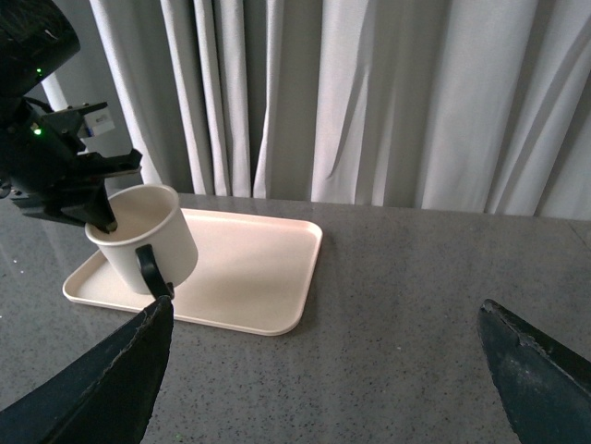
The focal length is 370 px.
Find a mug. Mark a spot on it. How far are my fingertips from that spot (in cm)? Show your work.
Where the fingertips would meet: pixel (324, 309), depth ≈ 10.0 cm
Mug: pixel (150, 250), depth ≈ 33.8 cm
Ahead = object depth - fingertip depth = 33.8 - 10.0 = 23.8 cm
Right of the fingertips ≈ -14.1 cm
Down from the fingertips ≈ -0.1 cm
Total distance = √(ahead² + right² + down²) = √(23.8² + (-14.1)² + (-0.1)²) = 27.7 cm
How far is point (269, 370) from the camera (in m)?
0.361
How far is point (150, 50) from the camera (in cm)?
57.1
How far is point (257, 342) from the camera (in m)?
0.389
